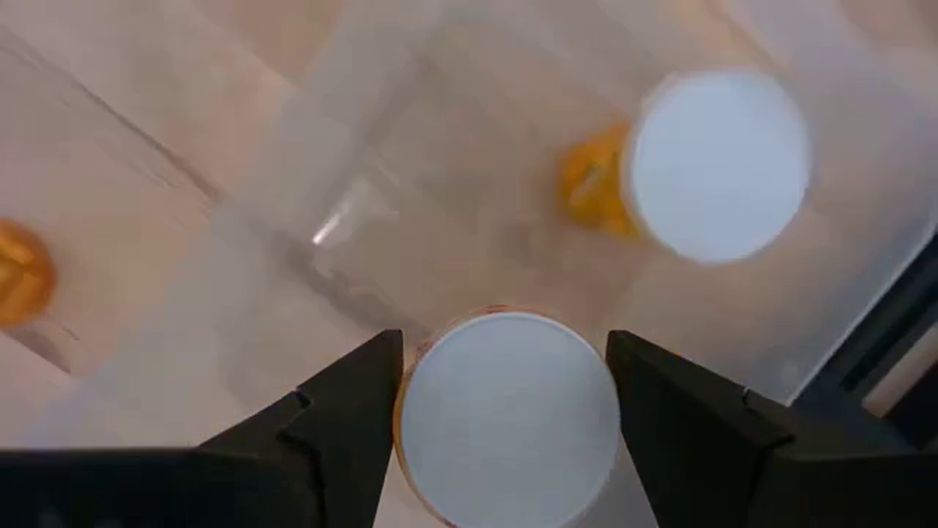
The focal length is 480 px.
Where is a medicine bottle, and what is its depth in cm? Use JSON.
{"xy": [504, 418], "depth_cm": 9.4}
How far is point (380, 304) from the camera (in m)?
0.183
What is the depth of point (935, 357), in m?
0.192
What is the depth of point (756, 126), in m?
0.110
